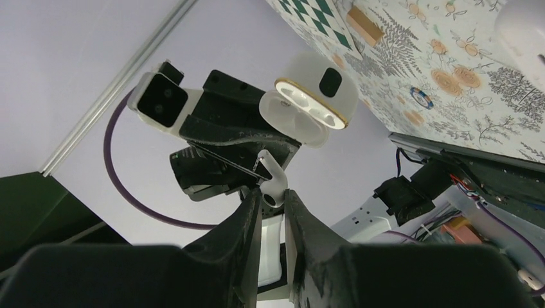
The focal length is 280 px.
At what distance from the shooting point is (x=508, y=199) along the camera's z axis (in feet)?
1.323

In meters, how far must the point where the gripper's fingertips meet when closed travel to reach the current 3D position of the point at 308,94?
0.059

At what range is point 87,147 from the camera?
95.9 cm

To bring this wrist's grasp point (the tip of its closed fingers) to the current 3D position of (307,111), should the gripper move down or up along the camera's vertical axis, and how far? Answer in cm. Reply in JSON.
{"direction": "up", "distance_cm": 4.8}

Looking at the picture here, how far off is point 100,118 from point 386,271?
1087 mm

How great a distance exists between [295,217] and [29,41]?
2.559 ft

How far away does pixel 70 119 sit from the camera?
882 mm

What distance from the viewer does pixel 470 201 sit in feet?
2.078

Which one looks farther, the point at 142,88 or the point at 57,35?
the point at 57,35

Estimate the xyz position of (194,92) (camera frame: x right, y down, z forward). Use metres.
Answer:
(-0.081, -0.066, 0.280)

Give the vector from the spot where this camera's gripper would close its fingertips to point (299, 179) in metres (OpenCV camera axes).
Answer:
(0.079, 0.054, 0.758)

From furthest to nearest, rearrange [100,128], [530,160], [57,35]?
[100,128], [57,35], [530,160]

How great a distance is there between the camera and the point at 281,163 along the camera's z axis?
234mm

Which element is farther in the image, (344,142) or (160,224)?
(160,224)

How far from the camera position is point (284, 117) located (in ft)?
0.610

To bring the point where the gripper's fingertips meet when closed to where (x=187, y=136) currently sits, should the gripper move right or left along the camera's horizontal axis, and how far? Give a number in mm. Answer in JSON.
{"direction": "left", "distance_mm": 77}

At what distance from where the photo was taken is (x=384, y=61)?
1.306 ft

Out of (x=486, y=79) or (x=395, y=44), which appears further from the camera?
(x=395, y=44)

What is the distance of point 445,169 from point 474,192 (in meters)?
0.082

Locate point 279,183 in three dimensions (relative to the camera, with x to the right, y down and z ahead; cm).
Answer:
(0.2, 1.3, 13.6)

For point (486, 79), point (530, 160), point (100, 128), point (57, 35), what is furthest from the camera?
point (100, 128)

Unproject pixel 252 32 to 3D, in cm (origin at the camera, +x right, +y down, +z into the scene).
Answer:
(-7.0, -38.3, 84.9)

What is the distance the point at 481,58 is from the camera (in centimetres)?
22.4

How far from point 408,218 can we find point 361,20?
38.6 cm

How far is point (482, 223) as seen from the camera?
0.707m

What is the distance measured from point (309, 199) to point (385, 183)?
36.4 centimetres
